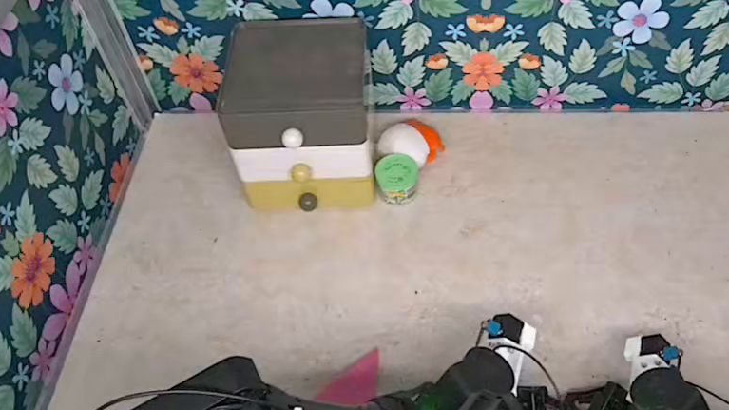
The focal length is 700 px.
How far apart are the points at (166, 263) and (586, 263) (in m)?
0.63
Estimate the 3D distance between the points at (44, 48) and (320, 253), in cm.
48.3
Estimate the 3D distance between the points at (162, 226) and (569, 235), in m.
0.63
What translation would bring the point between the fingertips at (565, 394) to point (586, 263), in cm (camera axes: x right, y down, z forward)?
5.9, -14.9, 15.2
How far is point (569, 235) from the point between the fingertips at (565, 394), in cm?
26.7
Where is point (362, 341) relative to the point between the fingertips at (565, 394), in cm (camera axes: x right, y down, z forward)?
-26.5, -5.5, 5.5
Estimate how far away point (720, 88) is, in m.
1.23
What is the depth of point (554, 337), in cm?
96.0
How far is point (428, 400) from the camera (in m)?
0.69
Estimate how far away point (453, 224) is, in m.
1.08
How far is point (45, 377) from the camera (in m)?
0.97
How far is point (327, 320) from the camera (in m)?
0.98
